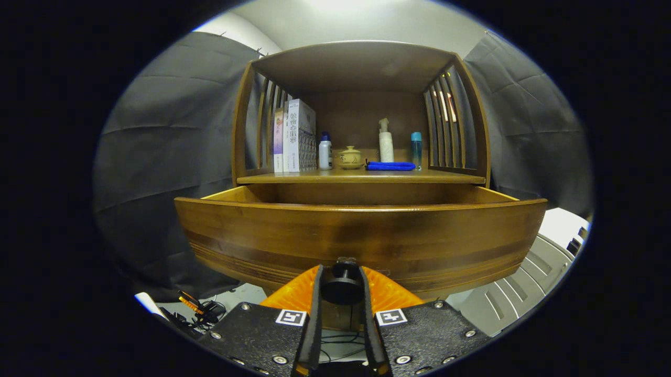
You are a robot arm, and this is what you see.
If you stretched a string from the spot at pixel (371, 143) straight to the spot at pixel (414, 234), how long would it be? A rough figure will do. The distance from the spot at pixel (371, 143) to the spot at pixel (414, 234) is 21 in.
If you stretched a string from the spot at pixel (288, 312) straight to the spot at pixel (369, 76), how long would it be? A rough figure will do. The distance from the spot at pixel (288, 312) to the spot at pixel (369, 76) is 26 in.
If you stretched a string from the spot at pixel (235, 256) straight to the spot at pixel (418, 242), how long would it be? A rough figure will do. The distance from the spot at pixel (235, 256) to the spot at pixel (418, 242) is 8 in.
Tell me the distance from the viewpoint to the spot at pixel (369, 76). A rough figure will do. From the lens, the spot at pixel (369, 76) is about 17 in away.
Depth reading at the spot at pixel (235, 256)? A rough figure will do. The camera is separated from the spot at pixel (235, 256) by 7 in.
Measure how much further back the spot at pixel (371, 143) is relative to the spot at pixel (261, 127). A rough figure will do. Seen from the camera, the spot at pixel (371, 143) lies further off than the spot at pixel (261, 127) by about 7 in.
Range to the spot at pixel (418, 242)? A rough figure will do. The distance between the lens and the spot at pixel (418, 242) is 5 in.
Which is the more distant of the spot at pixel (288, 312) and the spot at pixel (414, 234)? Between the spot at pixel (288, 312) and the spot at pixel (414, 234), the object deeper in the scene is the spot at pixel (414, 234).
